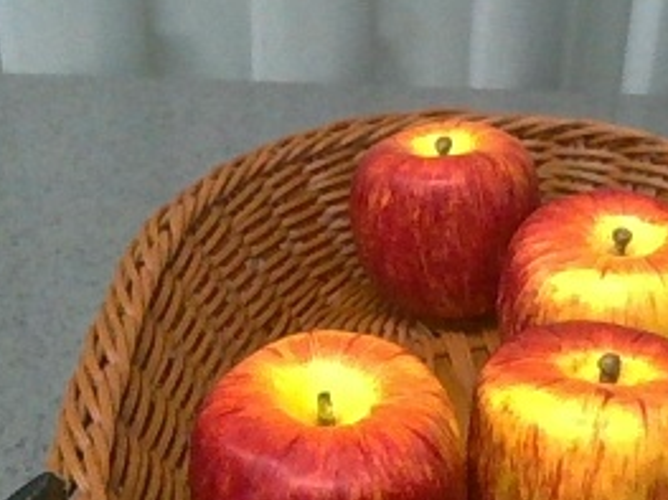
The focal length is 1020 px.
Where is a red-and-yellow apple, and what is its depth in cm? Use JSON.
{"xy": [443, 191], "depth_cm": 34.3}
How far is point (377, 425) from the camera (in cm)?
23.2
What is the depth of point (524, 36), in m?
0.65
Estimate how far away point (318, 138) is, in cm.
40.3
